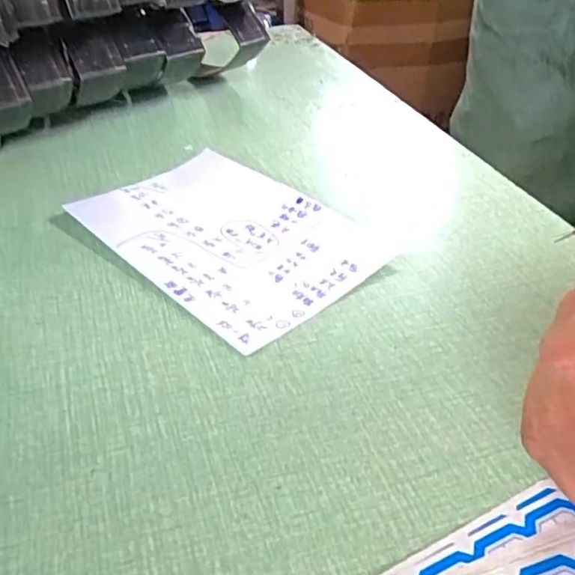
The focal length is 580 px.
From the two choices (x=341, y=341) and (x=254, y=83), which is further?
(x=254, y=83)

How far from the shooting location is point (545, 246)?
11.62 inches

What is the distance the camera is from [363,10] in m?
1.35

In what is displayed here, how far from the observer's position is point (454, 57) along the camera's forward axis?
1.46m

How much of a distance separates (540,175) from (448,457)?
1.08 m

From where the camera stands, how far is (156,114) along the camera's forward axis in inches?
17.42

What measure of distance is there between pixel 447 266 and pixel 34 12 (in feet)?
0.86

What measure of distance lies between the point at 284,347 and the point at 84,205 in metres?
0.15

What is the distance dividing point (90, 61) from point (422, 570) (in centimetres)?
34.7

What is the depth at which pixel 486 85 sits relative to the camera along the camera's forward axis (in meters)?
1.20

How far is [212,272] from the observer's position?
0.28 metres

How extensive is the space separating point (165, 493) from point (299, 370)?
69 mm

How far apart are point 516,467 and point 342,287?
0.11 metres

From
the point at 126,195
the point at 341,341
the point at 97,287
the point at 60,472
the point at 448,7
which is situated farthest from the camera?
the point at 448,7

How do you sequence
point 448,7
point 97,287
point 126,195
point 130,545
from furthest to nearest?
point 448,7
point 126,195
point 97,287
point 130,545

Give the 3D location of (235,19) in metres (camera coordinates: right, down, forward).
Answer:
(-0.040, -0.206, 0.447)

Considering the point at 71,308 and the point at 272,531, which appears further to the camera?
the point at 71,308

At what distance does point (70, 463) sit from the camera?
192 millimetres

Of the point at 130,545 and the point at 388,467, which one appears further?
the point at 388,467

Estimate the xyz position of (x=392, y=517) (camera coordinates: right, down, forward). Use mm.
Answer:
(32, 70, 176)

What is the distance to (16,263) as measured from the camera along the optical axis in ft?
0.94

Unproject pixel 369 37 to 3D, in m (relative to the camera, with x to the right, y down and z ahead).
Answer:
(0.195, -0.595, 1.385)

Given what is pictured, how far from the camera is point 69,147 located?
15.40 inches
